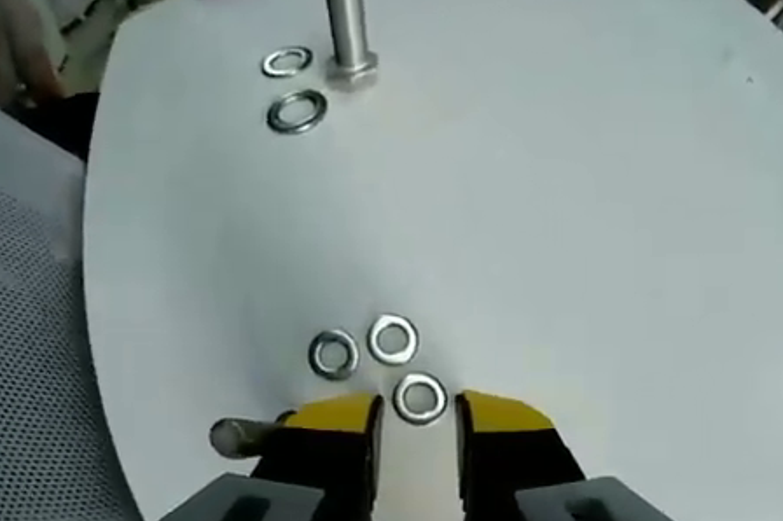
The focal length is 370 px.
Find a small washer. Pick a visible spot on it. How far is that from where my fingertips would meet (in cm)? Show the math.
Where the fingertips would meet: at (437, 381), depth ≈ 12.8 cm
Small washer: at (388, 320), depth ≈ 13.7 cm
Forward = object depth - fingertip depth = 13.7 - 12.8 = 0.9 cm
Right of the fingertips ≈ -1.8 cm
Down from the fingertips ≈ -2.1 cm
Straight-line distance = √(forward² + right² + down²) = √(0.9² + (-1.8)² + (-2.1)²) = 2.9 cm
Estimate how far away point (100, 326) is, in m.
0.133
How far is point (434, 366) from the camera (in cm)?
12.8
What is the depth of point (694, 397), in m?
0.113
